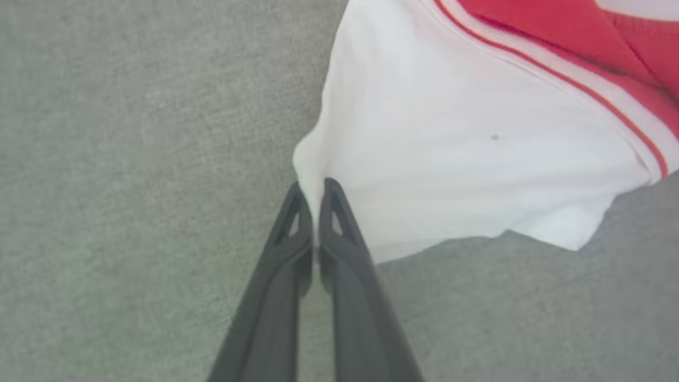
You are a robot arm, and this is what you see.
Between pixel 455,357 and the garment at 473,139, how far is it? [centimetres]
My estimate is 9.1 centimetres.
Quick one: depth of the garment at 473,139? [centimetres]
The depth is 14.3 centimetres.
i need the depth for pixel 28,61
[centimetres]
15.1 centimetres from the camera.
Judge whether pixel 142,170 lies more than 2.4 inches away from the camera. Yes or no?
yes
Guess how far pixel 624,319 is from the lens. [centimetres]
Maybe 15.9 centimetres.
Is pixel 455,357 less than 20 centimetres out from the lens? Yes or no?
yes
